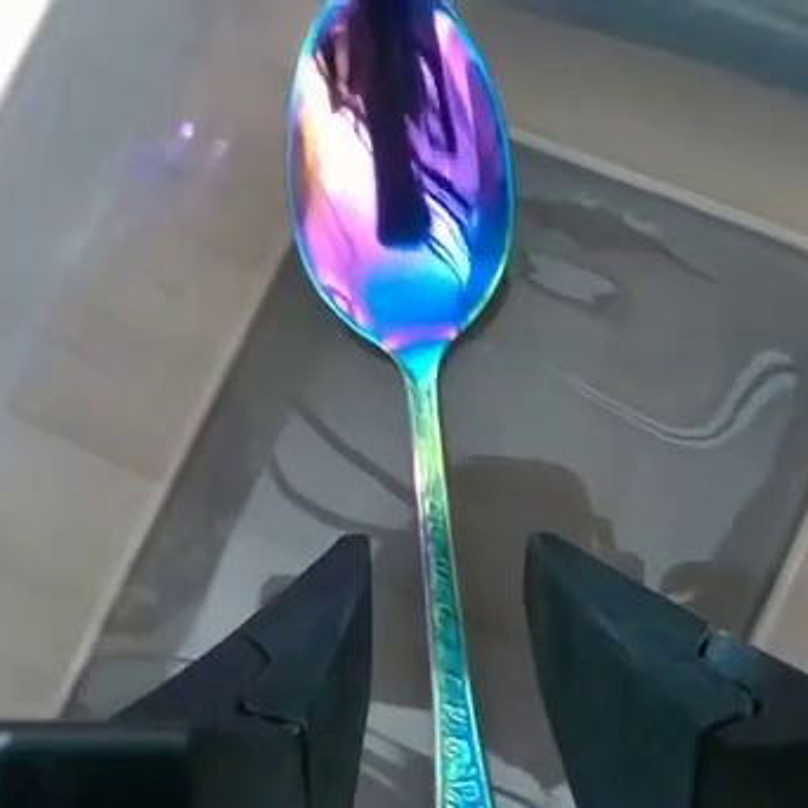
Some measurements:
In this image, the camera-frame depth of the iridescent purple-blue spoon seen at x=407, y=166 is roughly 13.5 centimeters.
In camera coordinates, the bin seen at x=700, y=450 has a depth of 15.3 centimeters.
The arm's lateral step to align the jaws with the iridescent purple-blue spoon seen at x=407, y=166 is 0.7 centimeters to the left.
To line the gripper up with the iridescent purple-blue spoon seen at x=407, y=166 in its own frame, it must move 5.1 centimeters up.
